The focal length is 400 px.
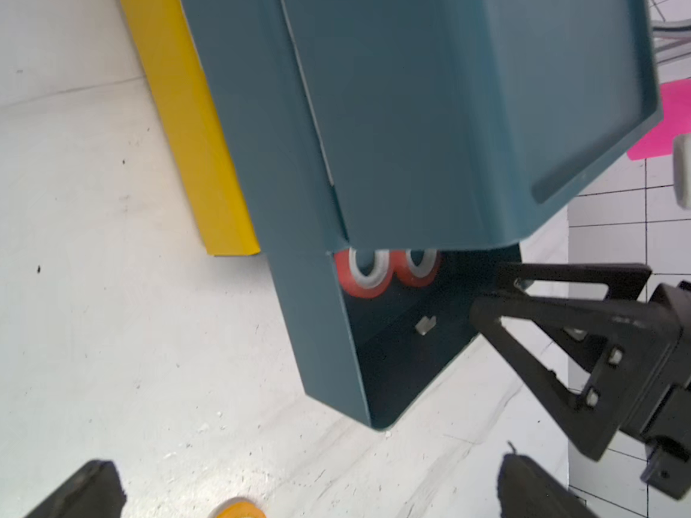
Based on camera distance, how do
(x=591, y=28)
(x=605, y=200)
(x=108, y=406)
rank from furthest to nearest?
(x=605, y=200) → (x=108, y=406) → (x=591, y=28)

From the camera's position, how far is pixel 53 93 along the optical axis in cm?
21.5

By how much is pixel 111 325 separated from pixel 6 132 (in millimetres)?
121

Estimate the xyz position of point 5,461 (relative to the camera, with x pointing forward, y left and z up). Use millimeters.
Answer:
(203, 188, -105)

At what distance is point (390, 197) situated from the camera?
0.503 feet

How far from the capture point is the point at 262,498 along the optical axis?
328 millimetres

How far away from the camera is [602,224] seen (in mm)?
763

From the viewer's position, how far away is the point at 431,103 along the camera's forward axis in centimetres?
13.2

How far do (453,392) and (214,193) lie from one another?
403 millimetres

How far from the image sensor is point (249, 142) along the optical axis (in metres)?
0.197

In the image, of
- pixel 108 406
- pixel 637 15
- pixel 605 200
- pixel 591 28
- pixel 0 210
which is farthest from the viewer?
pixel 605 200

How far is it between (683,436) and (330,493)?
0.909 ft

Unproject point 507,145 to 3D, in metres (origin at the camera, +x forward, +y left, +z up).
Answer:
(0.128, -0.048, 0.032)

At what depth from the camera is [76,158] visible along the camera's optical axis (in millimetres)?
224

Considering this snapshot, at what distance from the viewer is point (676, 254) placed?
27.58 inches

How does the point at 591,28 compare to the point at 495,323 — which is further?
the point at 495,323

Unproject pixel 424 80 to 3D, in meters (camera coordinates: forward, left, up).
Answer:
(0.131, -0.024, 0.053)

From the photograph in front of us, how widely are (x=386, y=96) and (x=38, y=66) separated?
0.691 feet

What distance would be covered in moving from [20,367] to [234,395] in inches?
5.68

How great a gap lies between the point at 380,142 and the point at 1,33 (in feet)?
0.732

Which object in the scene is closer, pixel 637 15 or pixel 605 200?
pixel 637 15

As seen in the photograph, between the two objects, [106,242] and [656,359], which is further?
[106,242]

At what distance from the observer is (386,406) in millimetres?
227
